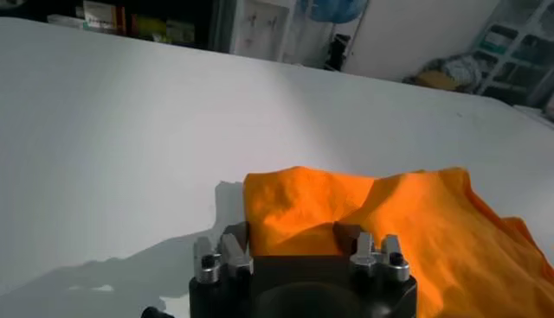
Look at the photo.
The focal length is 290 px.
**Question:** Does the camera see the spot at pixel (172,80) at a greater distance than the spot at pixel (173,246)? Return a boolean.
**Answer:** True

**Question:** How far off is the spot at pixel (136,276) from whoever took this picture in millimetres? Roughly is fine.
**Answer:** Roughly 180 millimetres from the viewpoint.

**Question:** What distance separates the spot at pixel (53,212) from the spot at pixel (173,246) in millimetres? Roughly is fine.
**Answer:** roughly 89 millimetres

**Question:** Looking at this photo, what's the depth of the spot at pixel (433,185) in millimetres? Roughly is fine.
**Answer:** About 299 millimetres.

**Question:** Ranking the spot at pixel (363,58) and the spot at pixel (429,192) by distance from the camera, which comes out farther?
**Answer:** Looks like the spot at pixel (363,58).

